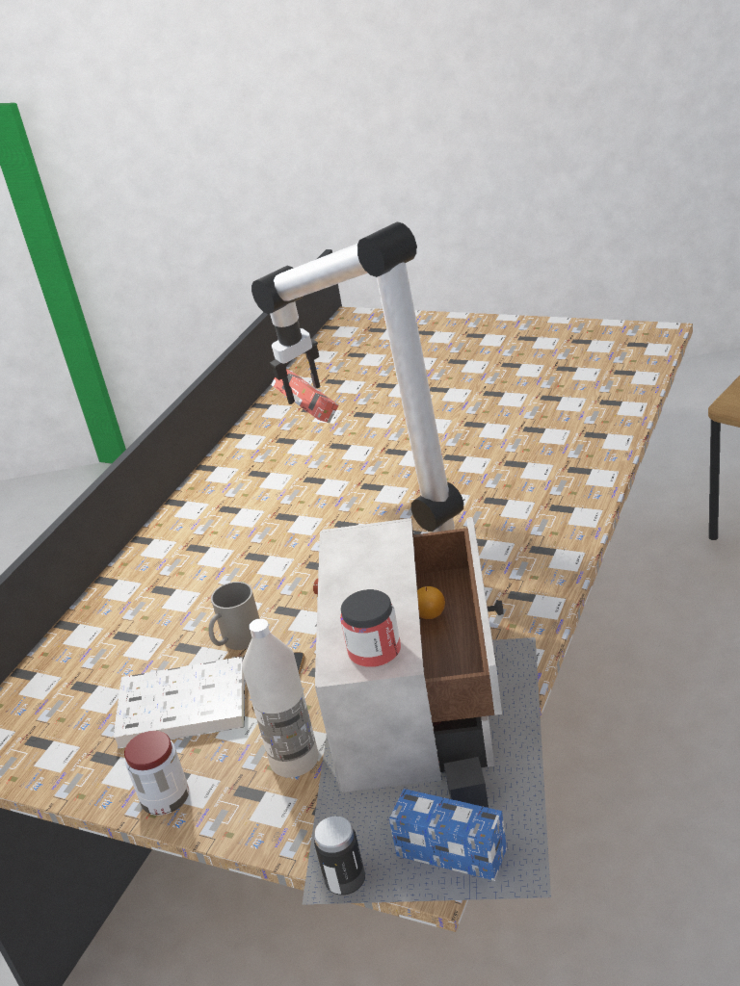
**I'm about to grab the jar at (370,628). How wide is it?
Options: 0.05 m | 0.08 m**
0.08 m

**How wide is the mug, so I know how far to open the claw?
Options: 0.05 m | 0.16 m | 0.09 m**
0.09 m

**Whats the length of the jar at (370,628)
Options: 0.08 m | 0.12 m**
0.12 m

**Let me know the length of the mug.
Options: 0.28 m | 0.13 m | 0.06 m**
0.13 m

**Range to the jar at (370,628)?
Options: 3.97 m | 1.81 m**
1.81 m

